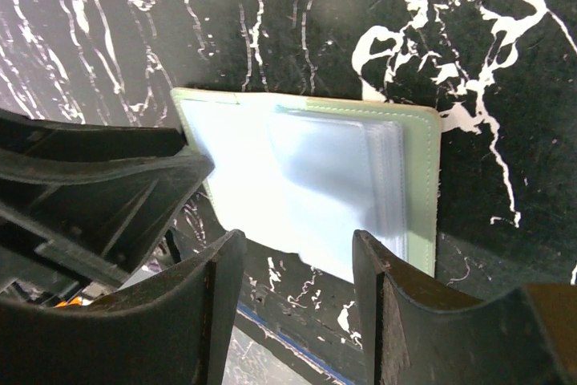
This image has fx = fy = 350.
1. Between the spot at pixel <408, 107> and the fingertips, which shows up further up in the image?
the spot at pixel <408, 107>
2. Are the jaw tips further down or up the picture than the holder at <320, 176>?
down
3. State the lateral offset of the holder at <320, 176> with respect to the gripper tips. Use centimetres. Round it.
right by 1 centimeter
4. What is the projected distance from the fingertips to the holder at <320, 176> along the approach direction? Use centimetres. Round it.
3 centimeters
